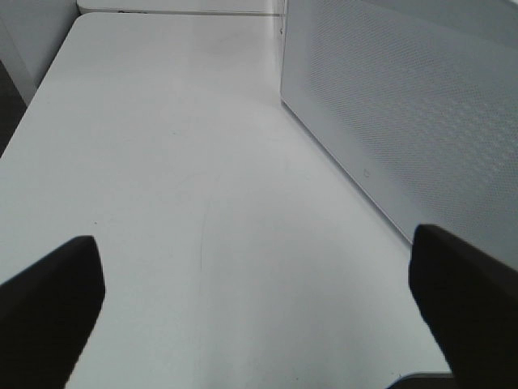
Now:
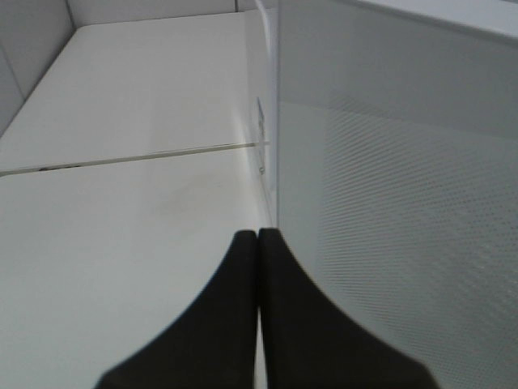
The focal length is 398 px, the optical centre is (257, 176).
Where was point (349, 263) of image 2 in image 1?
[318, 72]
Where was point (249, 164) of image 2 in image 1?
[274, 29]
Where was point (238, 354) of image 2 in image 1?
on the gripper
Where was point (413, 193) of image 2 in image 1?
[349, 19]
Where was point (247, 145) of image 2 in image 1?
[273, 15]
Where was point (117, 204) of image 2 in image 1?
[176, 42]
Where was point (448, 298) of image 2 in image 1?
[357, 78]
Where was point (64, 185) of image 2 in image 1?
[137, 25]
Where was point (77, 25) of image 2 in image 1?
out of view
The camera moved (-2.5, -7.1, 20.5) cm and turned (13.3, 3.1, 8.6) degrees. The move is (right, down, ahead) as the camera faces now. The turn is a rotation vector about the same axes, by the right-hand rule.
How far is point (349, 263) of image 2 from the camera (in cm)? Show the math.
Match in image 1: (318, 72)
Lens distortion: small
Corrected for the turn = (318, 72) rotated by (-13.3, -3.1, -8.6) degrees = (286, 161)
Disparity in y = 161 - 263 = -102 px
Pixels from centre = 161 - 176 = -15 px
Depth = (focal length · move down - pixels from centre · move ahead) / disparity = (398 · (-7.1) - (-15) · 20.5) / (-102) = (-2825.8 - (-307.5)) / (-102) = -2518.3 / (-102) = 24.7 cm
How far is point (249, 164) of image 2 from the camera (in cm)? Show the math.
Match in image 1: (274, 29)
Lens distortion: small
Corrected for the turn = (274, 29) rotated by (-13.3, -3.1, -8.6) degrees = (238, 128)
Disparity in y = 128 - 164 = -36 px
Pixels from centre = 128 - 176 = -48 px
Depth = (focal length · move down - pixels from centre · move ahead) / disparity = (398 · (-7.1) - (-48) · 20.5) / (-36) = (-2825.8 - (-984)) / (-36) = -1841.8 / (-36) = 51.2 cm
